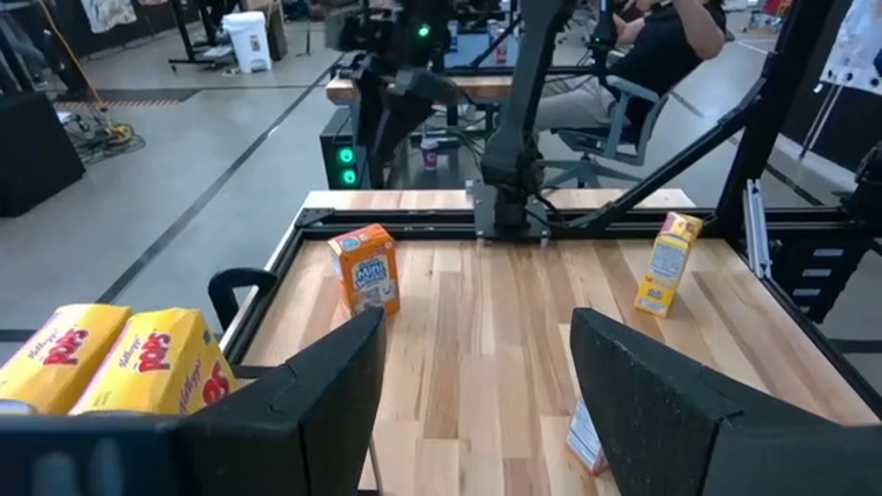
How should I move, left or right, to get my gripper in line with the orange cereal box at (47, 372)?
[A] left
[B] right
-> A
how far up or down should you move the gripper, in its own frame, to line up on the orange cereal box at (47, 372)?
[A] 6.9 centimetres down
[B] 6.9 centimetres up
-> A
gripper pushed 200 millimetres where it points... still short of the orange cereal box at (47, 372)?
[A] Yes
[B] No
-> B
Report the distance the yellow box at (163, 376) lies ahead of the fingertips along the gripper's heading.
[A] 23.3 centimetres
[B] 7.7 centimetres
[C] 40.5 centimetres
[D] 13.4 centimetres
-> B
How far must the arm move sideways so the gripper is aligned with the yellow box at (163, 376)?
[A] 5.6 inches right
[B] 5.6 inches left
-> B
